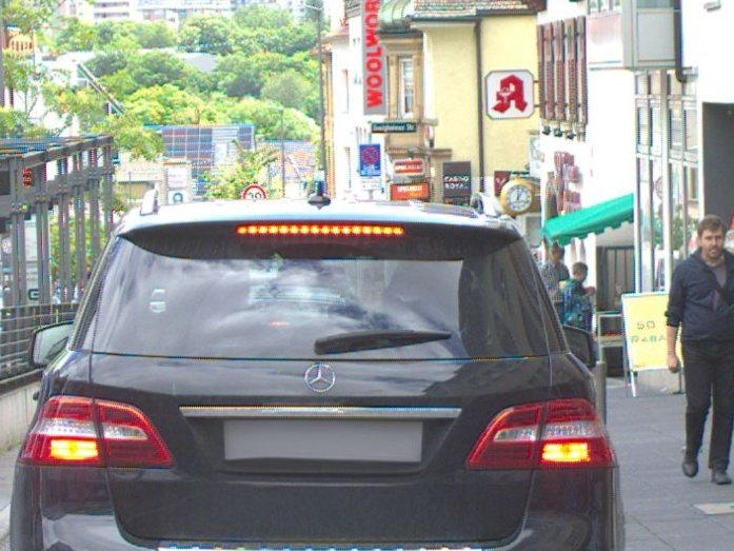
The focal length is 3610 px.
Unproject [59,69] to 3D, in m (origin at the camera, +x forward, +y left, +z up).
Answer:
(52.83, 4.50, 3.00)

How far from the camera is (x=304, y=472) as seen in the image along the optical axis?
10.7 meters

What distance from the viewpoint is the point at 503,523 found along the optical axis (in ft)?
34.9

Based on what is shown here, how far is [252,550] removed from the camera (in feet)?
34.8

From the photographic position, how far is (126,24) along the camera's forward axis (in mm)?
53231

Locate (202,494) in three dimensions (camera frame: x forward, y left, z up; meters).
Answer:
(10.58, 0.48, -0.64)

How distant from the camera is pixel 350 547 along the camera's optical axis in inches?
418

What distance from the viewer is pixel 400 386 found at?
35.1ft

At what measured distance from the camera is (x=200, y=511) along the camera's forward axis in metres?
10.6

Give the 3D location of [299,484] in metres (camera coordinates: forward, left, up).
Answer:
(10.58, 0.20, -0.61)

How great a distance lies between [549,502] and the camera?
34.8 ft

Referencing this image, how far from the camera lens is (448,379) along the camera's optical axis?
10639mm
